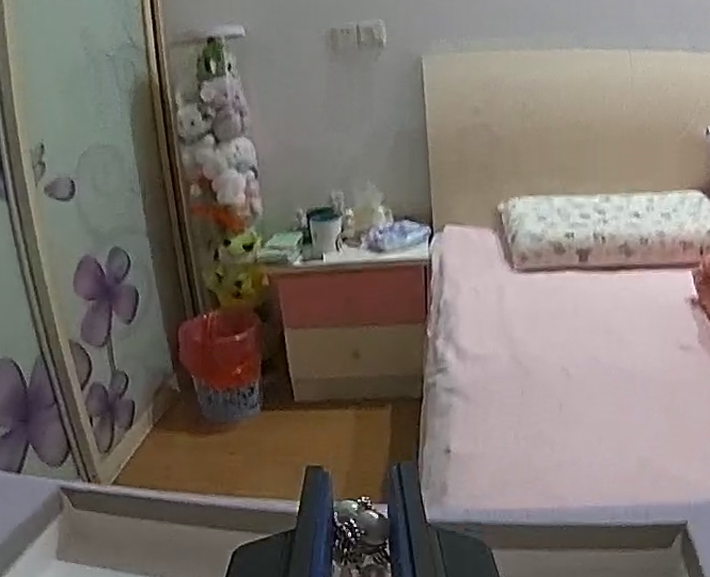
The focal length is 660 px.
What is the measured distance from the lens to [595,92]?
1.916m

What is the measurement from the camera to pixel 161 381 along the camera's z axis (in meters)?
2.105

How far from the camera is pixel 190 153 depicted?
2020 mm

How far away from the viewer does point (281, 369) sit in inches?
85.03

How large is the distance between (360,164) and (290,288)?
503 millimetres

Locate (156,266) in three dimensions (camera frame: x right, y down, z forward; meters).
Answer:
(-0.658, -0.078, 2.121)

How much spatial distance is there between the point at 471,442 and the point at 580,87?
1.394m

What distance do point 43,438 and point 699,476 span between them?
141.0cm

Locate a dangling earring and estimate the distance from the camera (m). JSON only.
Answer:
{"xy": [363, 566], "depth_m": 0.119}

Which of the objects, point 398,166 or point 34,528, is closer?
point 34,528

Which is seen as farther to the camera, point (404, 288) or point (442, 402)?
point (404, 288)

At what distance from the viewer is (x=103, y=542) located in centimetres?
32.1

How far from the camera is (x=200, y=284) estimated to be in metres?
2.285

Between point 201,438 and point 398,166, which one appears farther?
point 398,166

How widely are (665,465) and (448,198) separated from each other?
4.445 feet

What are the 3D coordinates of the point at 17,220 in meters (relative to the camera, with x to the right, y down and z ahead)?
(-0.800, -0.169, 1.417)

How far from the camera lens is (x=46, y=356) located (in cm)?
150.6

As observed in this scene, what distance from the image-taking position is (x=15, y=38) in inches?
52.48
